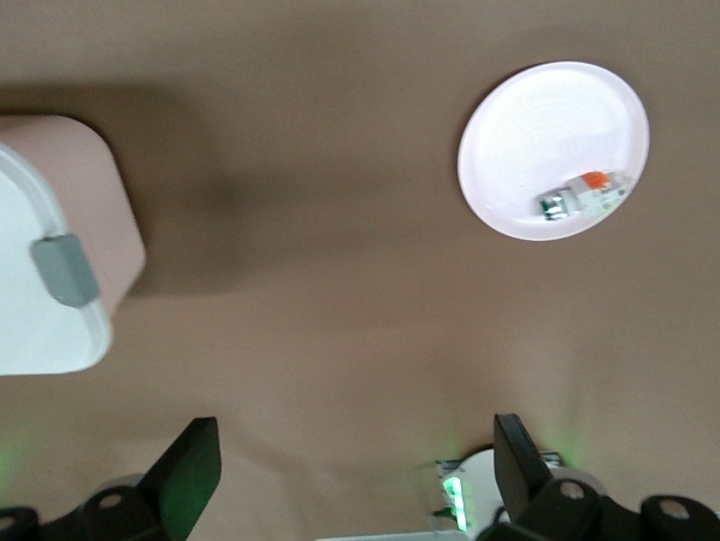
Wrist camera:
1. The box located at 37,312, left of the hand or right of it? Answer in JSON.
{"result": "left"}
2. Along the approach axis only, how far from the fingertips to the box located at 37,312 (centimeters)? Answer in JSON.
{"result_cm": 24.1}
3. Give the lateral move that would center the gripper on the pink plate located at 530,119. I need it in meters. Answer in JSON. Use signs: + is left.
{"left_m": -0.155}
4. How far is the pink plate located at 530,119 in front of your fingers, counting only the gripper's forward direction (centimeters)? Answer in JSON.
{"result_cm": 31.7}
